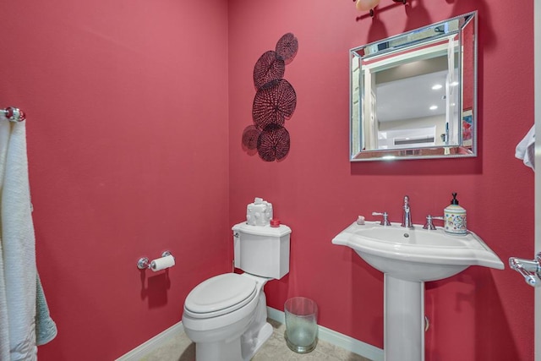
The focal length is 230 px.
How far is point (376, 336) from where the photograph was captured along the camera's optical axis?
132 centimetres

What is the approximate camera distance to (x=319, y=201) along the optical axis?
1469 millimetres

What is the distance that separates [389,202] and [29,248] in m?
1.58

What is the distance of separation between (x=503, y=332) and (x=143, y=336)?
187cm

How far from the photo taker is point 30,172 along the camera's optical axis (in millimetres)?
970

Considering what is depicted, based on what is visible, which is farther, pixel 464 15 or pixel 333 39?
pixel 333 39

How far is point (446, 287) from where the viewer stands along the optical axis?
3.71 feet

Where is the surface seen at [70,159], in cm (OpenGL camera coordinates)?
(-95, 10, -108)

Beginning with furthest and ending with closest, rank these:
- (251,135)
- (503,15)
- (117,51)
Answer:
(251,135)
(117,51)
(503,15)

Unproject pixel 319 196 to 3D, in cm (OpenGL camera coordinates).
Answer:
(32, -10, -147)

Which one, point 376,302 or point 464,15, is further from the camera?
point 376,302

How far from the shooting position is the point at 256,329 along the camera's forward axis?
4.93 ft

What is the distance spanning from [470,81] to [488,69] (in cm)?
8

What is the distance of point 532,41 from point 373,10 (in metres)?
0.72

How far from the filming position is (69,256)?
1082 millimetres

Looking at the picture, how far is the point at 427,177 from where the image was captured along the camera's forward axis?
117cm

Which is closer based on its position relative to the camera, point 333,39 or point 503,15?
point 503,15

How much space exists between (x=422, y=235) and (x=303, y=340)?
978 mm

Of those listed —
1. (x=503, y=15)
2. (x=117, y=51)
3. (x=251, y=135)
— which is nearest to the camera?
(x=503, y=15)

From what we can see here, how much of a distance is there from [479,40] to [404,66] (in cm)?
30

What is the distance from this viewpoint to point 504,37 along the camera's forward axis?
39.4 inches

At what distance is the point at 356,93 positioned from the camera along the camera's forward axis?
1.32 metres

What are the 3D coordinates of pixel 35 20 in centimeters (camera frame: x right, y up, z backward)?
(-102, 69, -98)
